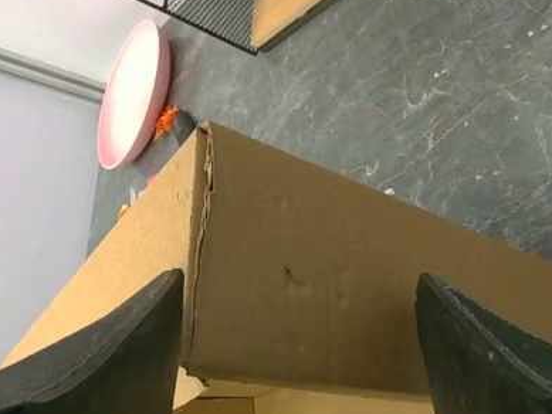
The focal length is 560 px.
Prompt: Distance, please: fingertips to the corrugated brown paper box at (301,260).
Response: Distance is 1.0 cm.

